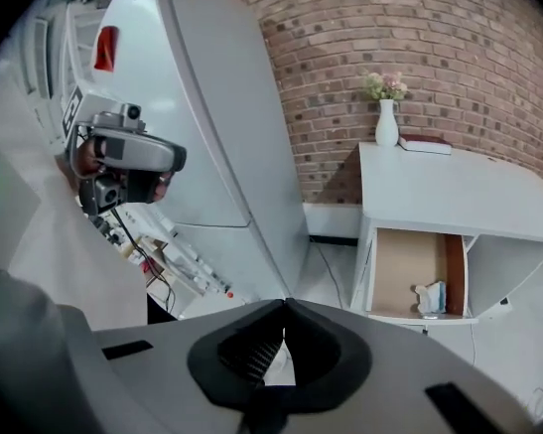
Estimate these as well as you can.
Question: Please determine whether the surface at column 280, row 242 is closer to the camera than the surface at column 173, row 181.
Answer: No

Question: quick q: the surface at column 326, row 92 farther from cam than the surface at column 234, row 218?
Answer: Yes

Question: The surface at column 381, row 240 and the surface at column 304, row 171: which one is nearer to the camera? Reply in plain English.
Answer: It's the surface at column 381, row 240.

Question: From the camera, how far is the surface at column 272, row 312, in inches? Reply in plain English.
Answer: 3.6 in.

Question: In the actual world, the surface at column 326, row 92 is how far from the surface at column 381, row 240, in inches? Reply in plain English.
Answer: Looks like 31.8 in.

